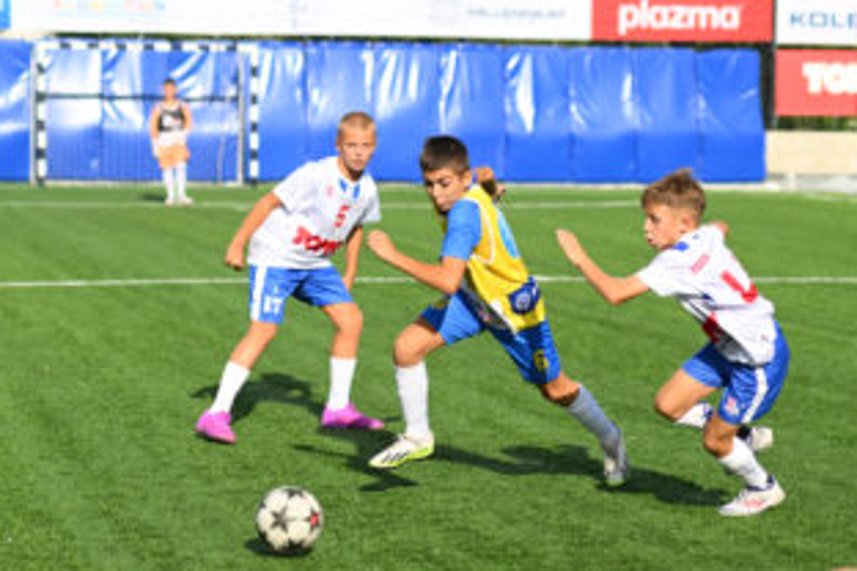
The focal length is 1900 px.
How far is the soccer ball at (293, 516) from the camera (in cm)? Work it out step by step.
Endpoints: (288, 485), (288, 556)
Real size ≈ 27.6 cm
Size in the image = 556 − 485 = 71 px
Depth = focal length × real size / size in the image = 1900 × 27.6 / 71 = 738.6 cm
